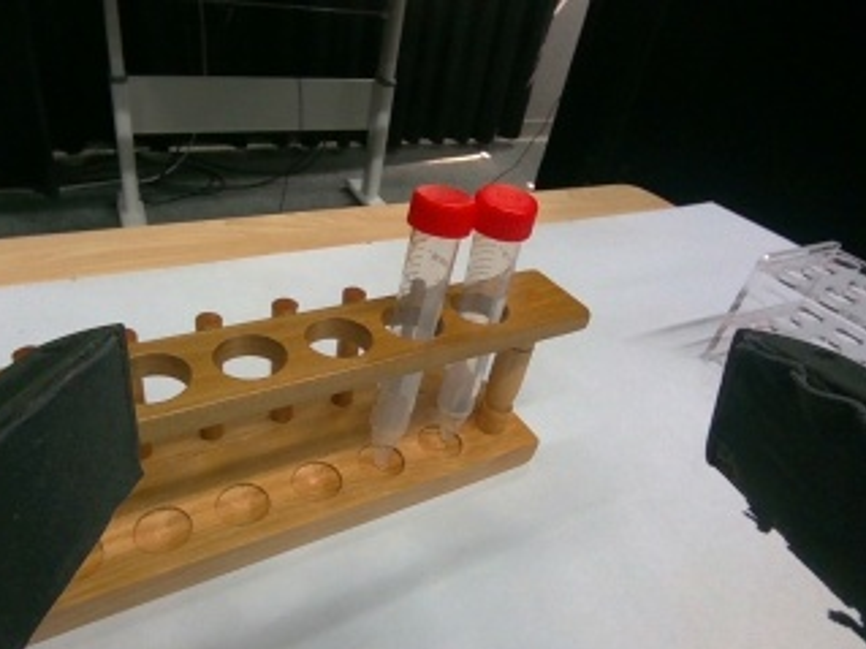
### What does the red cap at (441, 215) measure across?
Around 2.0 centimetres

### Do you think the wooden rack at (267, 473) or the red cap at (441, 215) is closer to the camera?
The red cap

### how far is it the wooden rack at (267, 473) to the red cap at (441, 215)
Around 12.4 centimetres

